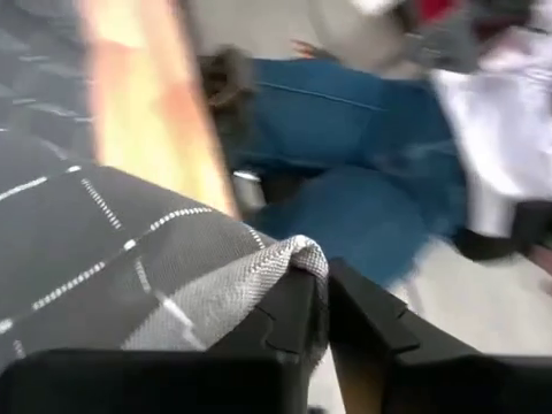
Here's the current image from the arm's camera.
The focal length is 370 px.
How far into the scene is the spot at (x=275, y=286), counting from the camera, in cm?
8.2 centimeters
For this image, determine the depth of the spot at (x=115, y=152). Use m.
0.270 meters
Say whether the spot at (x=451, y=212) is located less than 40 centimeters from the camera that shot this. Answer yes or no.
No
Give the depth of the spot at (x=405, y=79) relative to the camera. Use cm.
74.7 centimeters
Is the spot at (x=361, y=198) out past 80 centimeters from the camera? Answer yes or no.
No
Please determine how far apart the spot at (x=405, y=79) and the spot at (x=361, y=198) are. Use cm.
30.7 centimeters
